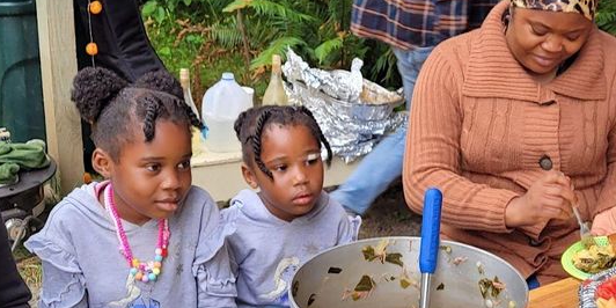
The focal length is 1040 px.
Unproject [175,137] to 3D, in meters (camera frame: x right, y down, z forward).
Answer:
(-0.34, -0.04, 2.75)

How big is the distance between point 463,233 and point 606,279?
0.89 meters

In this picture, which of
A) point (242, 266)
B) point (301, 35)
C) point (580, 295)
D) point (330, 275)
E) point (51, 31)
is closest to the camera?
point (330, 275)

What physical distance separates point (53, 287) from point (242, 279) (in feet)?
1.79

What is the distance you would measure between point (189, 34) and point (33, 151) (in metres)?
3.01

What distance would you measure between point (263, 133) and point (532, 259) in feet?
3.24

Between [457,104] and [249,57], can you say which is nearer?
[457,104]

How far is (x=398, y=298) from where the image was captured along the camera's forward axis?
1.97 m

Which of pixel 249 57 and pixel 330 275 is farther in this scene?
pixel 249 57

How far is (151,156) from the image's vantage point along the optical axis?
8.88 ft

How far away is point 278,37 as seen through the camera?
7212mm

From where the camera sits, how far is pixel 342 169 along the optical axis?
545cm

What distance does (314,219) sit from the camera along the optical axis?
10.1 ft

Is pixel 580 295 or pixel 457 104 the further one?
pixel 457 104

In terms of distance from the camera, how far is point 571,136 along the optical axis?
3.21 m

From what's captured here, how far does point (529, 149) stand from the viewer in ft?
10.5

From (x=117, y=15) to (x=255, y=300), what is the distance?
2280 millimetres

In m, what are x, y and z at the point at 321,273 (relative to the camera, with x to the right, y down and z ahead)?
(0.02, 0.22, 1.87)

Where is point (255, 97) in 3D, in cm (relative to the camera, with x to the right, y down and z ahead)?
(-34, -37, 691)

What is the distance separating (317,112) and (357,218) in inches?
92.4

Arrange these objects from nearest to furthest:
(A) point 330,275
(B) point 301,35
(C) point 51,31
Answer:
(A) point 330,275
(C) point 51,31
(B) point 301,35

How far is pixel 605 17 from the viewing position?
6.94 m

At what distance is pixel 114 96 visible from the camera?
2.94 m
